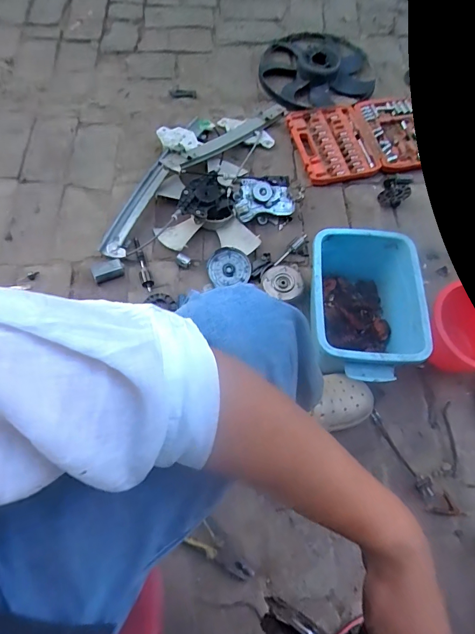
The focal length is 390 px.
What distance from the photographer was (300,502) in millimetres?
260

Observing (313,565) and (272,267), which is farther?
(272,267)

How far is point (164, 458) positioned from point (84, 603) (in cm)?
19.0

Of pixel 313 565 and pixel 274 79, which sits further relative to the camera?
pixel 274 79

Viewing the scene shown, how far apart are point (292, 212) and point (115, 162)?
1.560 ft

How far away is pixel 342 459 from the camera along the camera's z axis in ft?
0.841

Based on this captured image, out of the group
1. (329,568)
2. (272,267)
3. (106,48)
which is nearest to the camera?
(329,568)

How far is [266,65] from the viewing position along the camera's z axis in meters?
1.093

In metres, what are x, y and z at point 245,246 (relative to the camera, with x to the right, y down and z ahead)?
(0.019, -0.160, 0.873)

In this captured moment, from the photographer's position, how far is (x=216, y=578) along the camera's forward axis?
25.27 inches

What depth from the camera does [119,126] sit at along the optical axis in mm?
1022

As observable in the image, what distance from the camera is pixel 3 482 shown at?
0.535ft

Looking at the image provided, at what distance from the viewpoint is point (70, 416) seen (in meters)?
0.181

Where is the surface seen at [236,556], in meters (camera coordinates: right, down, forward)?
(-0.001, 0.402, 0.650)

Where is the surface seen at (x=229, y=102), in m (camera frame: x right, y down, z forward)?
(-0.024, -0.607, 1.091)

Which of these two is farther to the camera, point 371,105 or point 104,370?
point 371,105

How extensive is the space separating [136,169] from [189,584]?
0.929 metres

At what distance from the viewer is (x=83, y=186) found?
0.974m

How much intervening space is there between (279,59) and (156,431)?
47.94 inches

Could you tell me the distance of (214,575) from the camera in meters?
0.643

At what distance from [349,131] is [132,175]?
57.2cm

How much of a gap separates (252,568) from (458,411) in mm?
488

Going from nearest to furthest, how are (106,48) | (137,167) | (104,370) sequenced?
1. (104,370)
2. (137,167)
3. (106,48)
